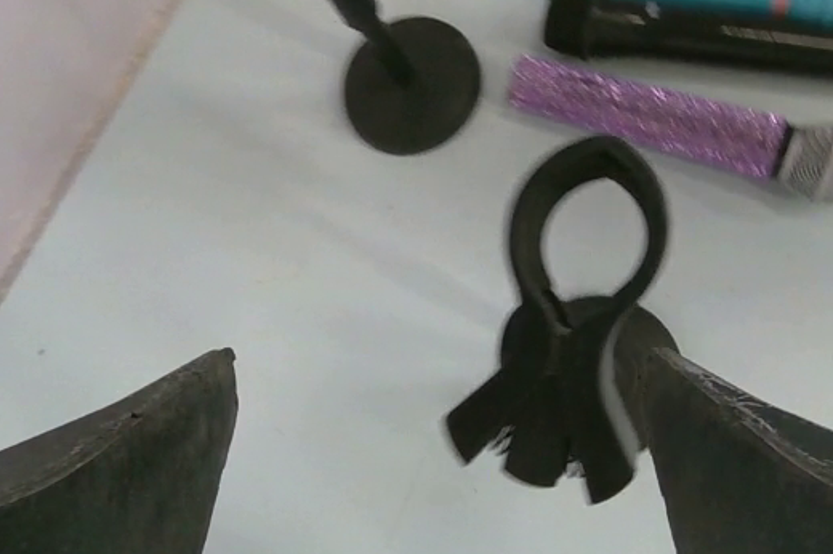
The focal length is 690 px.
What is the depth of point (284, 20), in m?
0.577
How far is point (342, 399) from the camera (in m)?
0.505
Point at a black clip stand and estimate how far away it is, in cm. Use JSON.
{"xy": [555, 412], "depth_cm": 18.8}
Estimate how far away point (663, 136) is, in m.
0.454
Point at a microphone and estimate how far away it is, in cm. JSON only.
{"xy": [819, 157], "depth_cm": 41.2}
